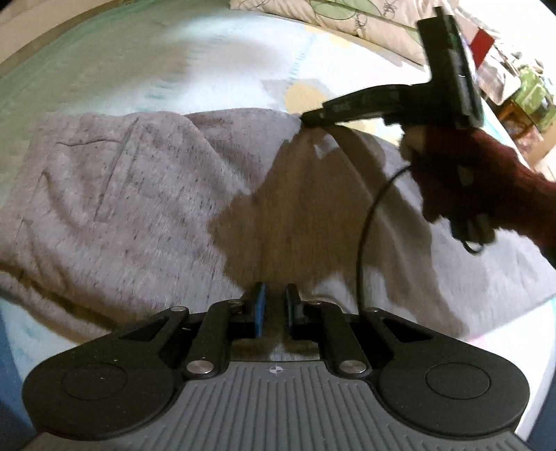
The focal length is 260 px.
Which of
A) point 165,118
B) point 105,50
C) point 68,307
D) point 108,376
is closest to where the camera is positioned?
point 108,376

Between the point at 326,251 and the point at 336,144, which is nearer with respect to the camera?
the point at 326,251

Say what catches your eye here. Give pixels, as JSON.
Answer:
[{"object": "dark red sleeve", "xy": [487, 180]}]

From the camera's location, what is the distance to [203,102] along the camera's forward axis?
250 mm

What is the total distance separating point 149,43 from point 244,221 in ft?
1.297

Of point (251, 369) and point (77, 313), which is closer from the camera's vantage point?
point (251, 369)

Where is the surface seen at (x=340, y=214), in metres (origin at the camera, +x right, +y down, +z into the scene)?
(0.050, -0.019, 0.189)

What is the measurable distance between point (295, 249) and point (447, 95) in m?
0.154

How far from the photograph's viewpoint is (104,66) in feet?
0.861

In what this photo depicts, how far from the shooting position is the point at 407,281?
18.2 cm

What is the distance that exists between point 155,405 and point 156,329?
41 millimetres

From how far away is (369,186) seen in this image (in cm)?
20.4

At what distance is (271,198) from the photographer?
0.645 feet

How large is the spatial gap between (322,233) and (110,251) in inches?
5.70

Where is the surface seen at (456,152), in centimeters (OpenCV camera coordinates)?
(12.5, -6.0, 13.9)

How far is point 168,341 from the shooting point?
74mm

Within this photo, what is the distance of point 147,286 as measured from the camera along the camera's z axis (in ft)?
0.474

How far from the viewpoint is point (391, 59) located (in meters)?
0.510
